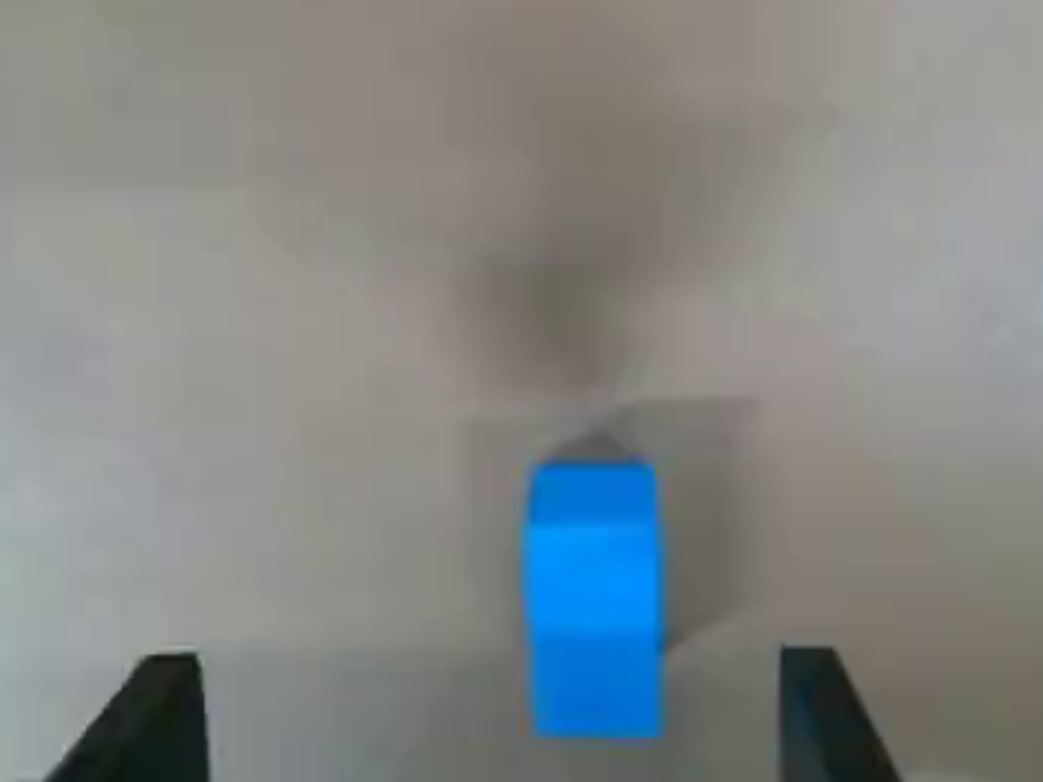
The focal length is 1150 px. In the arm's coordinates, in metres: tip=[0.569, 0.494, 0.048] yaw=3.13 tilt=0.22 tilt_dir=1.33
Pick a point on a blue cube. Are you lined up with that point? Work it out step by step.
Blue cube: at (591, 599)
Where the gripper would land: (524, 519)
Gap right in the image ≈ 0.012 m
Gap up in the image ≈ 0.003 m
Image right, in the arm's axes = (cos(yaw), sin(yaw)) = (cos(3.13), sin(3.13)) = (-1.000, 0.012)
Image up, in the arm's axes = (-sin(yaw), cos(yaw)) = (-0.012, -1.000)
Move = gap right × image right + gap up × image up = 0.012 × (-1.000, 0.012) + 0.003 × (-0.012, -1.000) = (-0.012, -0.003) m
Target = tip + move = (0.569, 0.494) + (-0.012, -0.003) = (0.557, 0.491) m
Distance to move = √((-0.012)² + (-0.003)²) = 0.012 m
Lined up (within 0.02 m)? 0.012 < 0.02, so yes
